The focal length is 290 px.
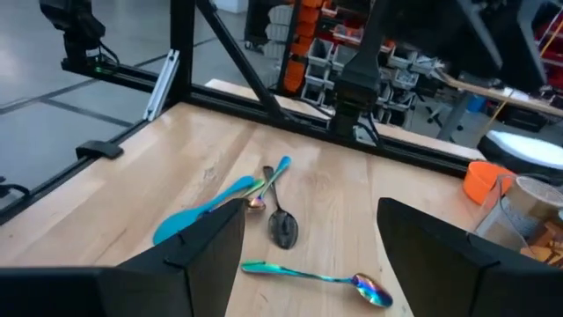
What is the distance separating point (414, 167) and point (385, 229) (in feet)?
1.78

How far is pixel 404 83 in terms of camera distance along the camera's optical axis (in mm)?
1972

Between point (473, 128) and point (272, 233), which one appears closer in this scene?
point (272, 233)

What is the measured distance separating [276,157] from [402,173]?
251 mm

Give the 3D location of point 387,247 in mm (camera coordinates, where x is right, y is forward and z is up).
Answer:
(36, 98, -30)

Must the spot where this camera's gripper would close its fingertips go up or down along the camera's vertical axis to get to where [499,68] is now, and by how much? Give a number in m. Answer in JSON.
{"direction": "up", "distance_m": 0.070}

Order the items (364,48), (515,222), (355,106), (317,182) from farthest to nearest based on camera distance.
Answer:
(355,106) → (364,48) → (317,182) → (515,222)

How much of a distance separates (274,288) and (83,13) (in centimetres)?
63.3

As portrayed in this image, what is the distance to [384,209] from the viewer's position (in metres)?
0.10

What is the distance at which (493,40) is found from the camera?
19.4cm

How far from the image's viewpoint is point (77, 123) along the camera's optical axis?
188.8cm

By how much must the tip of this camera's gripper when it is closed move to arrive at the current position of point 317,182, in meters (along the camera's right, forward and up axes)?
(0.047, 0.364, -0.018)

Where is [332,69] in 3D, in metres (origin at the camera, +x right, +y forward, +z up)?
(0.366, 2.065, 0.665)

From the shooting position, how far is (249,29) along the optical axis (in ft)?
10.75

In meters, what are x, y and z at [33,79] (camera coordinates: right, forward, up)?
(-1.980, 2.249, 0.646)

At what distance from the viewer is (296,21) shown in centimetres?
224.2

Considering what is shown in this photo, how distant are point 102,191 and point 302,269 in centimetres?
26.8

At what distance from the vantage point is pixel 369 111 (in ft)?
1.88

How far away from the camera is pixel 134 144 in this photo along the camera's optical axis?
455 millimetres

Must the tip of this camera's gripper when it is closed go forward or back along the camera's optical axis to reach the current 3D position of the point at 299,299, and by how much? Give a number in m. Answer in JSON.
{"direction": "forward", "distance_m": 0.186}

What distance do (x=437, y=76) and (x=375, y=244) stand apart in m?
1.99

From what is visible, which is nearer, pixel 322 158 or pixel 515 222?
pixel 515 222

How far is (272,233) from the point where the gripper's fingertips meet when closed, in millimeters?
260

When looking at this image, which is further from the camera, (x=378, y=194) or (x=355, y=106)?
(x=355, y=106)

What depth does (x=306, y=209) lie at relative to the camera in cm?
41.4

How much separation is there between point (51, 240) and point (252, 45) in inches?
139.58

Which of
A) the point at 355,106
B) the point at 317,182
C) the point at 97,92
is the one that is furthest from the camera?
the point at 97,92
